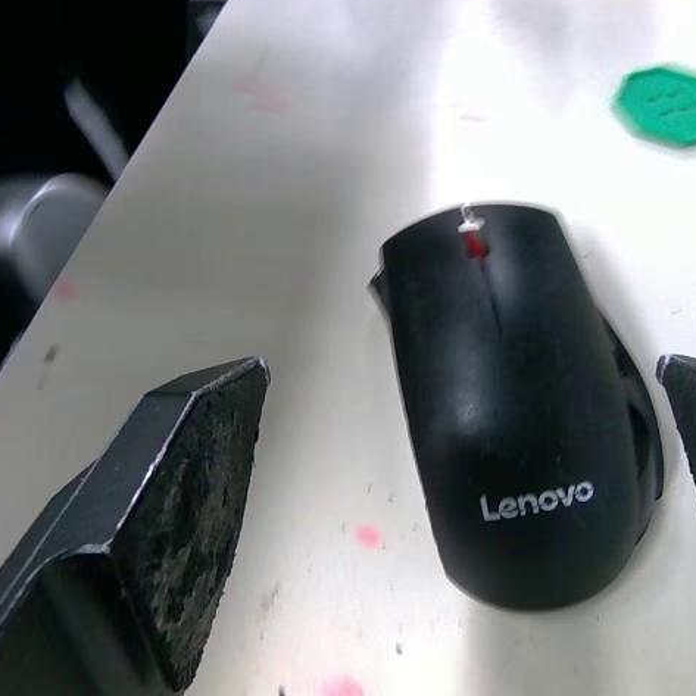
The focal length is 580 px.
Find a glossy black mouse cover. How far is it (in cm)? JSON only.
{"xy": [524, 398], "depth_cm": 14.5}
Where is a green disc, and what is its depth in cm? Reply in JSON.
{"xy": [671, 106], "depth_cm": 25.0}
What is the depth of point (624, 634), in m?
0.147
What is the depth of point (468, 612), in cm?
15.6
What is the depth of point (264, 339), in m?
0.199
